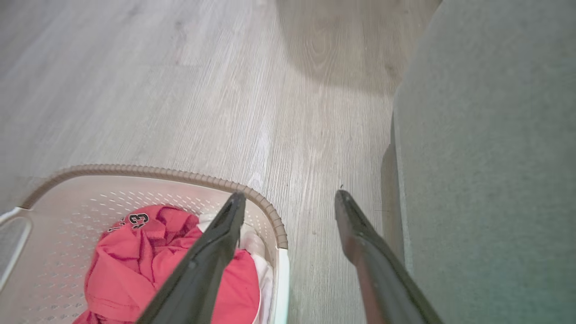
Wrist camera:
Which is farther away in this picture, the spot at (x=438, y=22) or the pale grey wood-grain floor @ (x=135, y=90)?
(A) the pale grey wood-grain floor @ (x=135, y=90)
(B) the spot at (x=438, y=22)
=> (A) the pale grey wood-grain floor @ (x=135, y=90)
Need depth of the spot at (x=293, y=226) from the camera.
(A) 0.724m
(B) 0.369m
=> (B) 0.369m
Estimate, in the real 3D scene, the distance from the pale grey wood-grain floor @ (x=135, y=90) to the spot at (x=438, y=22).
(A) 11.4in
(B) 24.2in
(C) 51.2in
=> (B) 24.2in
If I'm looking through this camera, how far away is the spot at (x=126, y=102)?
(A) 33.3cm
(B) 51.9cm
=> (B) 51.9cm
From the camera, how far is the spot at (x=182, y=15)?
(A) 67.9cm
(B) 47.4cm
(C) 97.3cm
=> (A) 67.9cm
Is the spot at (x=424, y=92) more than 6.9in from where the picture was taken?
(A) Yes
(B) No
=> (A) Yes
